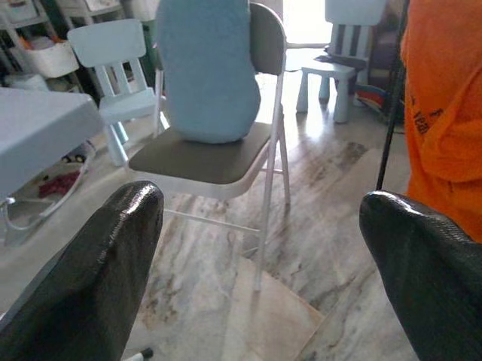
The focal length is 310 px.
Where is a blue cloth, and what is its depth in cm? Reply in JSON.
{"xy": [203, 34], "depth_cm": 84.5}
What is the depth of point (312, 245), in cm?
109.0
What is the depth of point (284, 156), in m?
1.054
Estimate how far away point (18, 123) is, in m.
0.376
